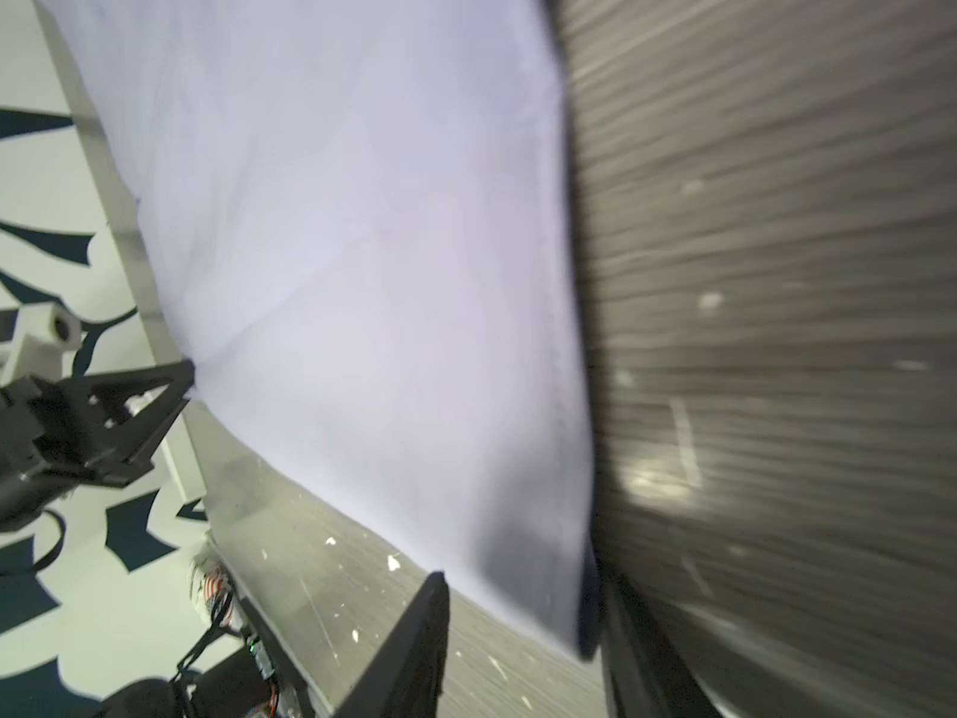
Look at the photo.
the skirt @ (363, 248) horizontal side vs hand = left
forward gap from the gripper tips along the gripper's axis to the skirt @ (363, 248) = 32 mm
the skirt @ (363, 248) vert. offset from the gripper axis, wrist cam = up: 68 mm
